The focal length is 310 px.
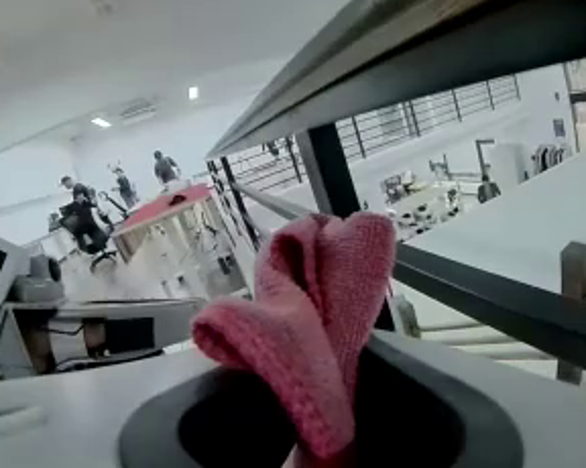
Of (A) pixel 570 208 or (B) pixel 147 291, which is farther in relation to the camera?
(B) pixel 147 291

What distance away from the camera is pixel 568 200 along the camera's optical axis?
4.049ft

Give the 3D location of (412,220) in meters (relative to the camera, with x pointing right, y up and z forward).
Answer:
(2.255, 0.214, 5.549)

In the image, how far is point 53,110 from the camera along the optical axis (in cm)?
348.2

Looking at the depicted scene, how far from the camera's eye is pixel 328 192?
0.385 m

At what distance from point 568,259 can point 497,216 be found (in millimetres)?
583

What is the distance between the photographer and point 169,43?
11.719 ft

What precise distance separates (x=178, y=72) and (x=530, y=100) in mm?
7533

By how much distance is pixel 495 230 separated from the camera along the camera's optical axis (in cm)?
182.7

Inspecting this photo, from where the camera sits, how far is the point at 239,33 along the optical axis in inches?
148.32

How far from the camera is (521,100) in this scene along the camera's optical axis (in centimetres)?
572.5

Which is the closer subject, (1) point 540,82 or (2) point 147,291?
(2) point 147,291

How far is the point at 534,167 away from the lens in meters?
5.900

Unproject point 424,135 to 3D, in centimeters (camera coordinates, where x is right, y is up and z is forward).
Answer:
(253.0, 187.5, 534.2)

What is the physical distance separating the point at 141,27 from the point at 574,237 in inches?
194.78

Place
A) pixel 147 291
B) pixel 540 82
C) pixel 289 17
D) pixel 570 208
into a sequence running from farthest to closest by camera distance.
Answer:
pixel 540 82, pixel 289 17, pixel 147 291, pixel 570 208

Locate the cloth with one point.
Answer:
(312, 314)

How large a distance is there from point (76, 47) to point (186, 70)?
1.523 meters
